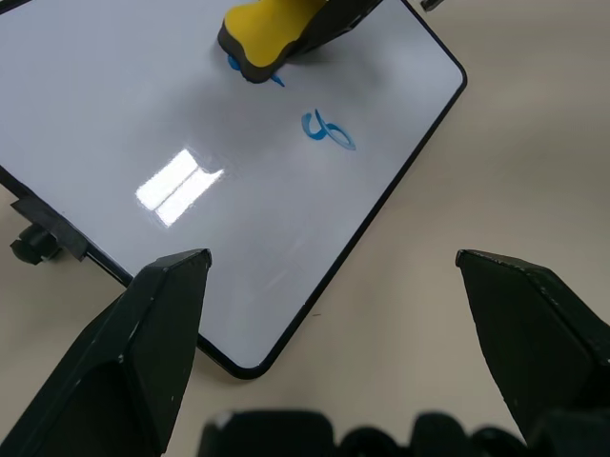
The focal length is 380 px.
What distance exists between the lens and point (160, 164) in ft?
0.539

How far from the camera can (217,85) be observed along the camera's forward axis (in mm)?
184

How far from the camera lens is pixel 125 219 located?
6.06 inches

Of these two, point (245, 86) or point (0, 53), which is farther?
point (245, 86)

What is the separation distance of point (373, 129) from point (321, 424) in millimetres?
197

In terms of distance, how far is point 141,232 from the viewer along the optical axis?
6.12 inches

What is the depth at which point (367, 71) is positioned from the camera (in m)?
0.229

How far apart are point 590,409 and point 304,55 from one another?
0.204 meters

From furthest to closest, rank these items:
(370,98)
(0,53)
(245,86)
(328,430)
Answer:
(370,98) > (245,86) > (0,53) > (328,430)

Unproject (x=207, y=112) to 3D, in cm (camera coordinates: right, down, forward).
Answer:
(-4.6, -5.8, 17.9)

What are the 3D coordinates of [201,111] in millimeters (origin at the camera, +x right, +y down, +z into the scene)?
(-48, -58, 177)

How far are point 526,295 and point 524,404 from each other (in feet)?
0.072

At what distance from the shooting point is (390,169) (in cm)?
22.1

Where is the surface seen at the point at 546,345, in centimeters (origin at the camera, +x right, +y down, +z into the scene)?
(4.5, 2.0, 6.7)

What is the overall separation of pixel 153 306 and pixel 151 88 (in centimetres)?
13.6

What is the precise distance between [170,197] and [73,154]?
41 millimetres

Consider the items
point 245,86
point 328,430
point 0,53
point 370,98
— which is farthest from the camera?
point 370,98

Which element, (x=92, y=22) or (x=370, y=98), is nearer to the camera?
(x=92, y=22)

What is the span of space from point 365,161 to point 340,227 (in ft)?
0.145

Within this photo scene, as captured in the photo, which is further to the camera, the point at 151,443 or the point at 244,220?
the point at 244,220

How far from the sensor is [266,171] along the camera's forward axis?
0.186 m

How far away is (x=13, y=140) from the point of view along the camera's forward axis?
0.142 metres

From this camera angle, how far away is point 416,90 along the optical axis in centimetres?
24.5
